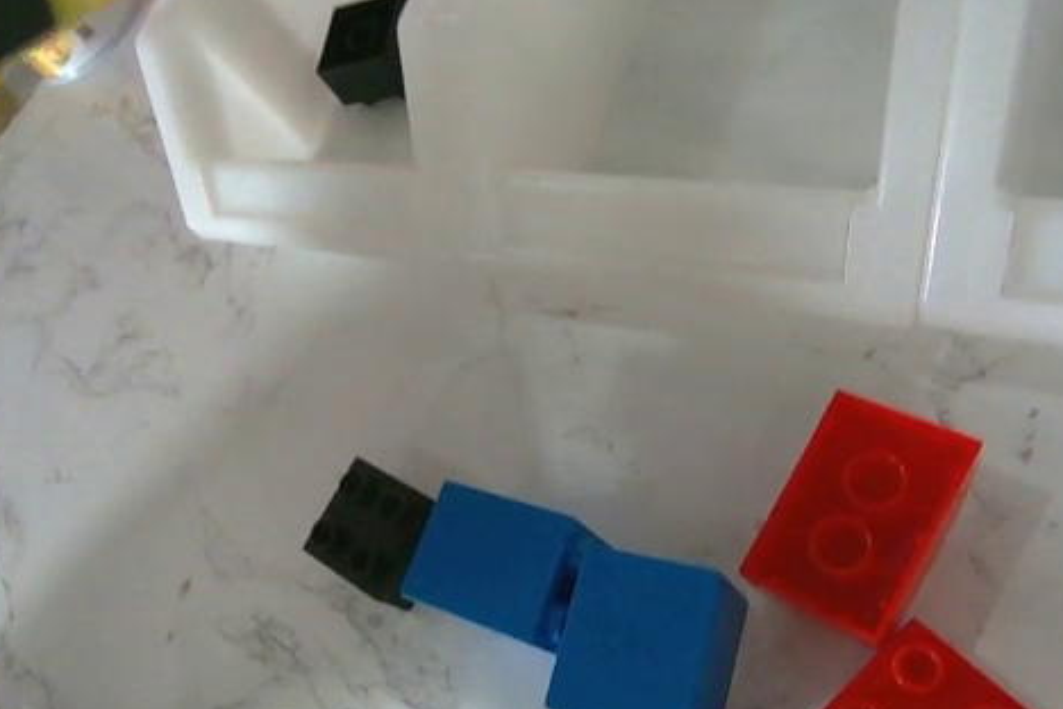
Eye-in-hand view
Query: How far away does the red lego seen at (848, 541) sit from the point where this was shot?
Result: I'd estimate 0.190 m.
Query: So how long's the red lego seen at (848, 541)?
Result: Roughly 0.047 m at its longest.
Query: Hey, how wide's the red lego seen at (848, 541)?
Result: It's about 0.032 m across.
